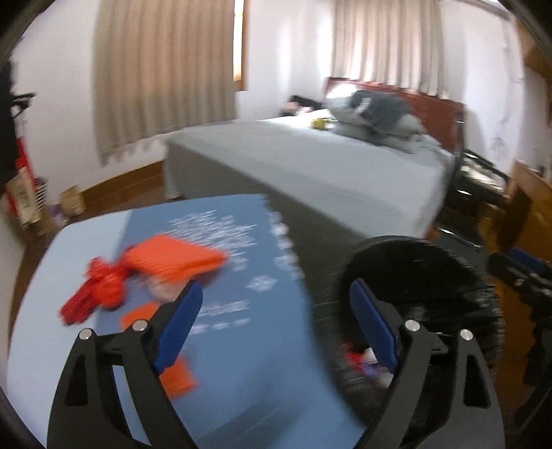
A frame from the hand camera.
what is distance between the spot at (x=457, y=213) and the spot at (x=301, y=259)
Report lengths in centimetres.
176 cm.

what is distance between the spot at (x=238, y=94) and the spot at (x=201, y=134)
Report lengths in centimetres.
129 cm.

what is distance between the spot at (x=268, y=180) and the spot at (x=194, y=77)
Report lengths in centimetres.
178 cm.

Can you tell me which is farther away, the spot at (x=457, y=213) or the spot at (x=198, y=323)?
The spot at (x=457, y=213).

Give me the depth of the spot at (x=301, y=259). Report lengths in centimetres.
71 cm.

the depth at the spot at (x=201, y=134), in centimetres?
131 cm.

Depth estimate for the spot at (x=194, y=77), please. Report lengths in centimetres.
165 cm.

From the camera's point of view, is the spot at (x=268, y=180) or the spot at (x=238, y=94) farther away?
The spot at (x=238, y=94).

